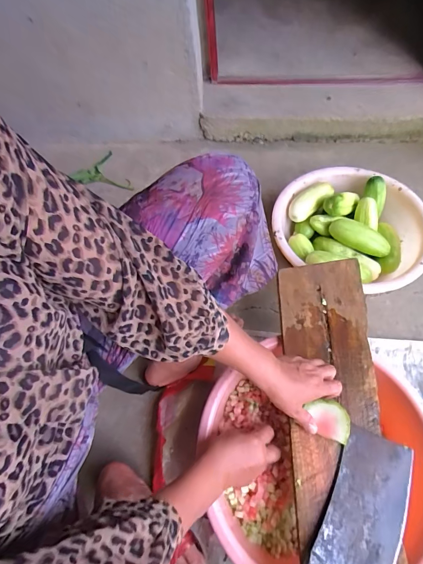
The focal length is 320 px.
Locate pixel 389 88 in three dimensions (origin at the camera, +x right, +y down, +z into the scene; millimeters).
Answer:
(621, -675, 1095)

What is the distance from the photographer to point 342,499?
0.47 meters

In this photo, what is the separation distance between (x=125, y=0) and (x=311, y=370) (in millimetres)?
904

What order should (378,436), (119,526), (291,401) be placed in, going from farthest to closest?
1. (378,436)
2. (291,401)
3. (119,526)

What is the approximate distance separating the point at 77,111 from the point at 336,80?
883 mm

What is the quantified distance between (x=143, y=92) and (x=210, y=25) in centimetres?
27.3

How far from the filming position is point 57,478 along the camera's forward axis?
0.34m

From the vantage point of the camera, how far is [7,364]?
238 millimetres

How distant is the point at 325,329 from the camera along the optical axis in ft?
1.96

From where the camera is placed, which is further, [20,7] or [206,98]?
[206,98]

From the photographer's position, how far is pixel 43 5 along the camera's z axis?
31.19 inches

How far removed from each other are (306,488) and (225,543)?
14.1 centimetres

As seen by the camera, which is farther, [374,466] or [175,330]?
[374,466]

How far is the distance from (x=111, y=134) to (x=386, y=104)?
948mm

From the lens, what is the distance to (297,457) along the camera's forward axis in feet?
1.65

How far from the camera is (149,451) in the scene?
67.9cm

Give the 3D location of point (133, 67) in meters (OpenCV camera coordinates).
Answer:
(-0.222, -0.615, 0.921)

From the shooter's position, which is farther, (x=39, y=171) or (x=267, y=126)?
(x=267, y=126)

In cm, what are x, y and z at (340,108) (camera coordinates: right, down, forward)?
(44.1, -59.7, 108.3)

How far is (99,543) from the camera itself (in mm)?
311

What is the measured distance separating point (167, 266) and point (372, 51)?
4.496 feet

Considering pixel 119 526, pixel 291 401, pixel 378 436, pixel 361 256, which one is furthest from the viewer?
pixel 361 256

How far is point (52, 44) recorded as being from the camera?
872mm
